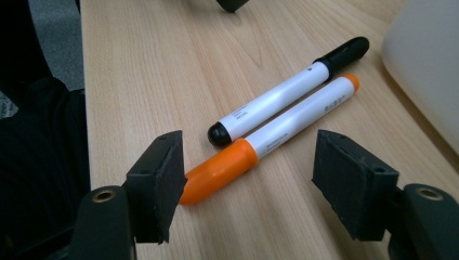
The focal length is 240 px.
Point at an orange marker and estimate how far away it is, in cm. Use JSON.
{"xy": [211, 176], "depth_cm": 11.8}
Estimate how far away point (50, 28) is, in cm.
112.4
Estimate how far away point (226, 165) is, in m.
0.120
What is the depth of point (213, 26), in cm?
19.6
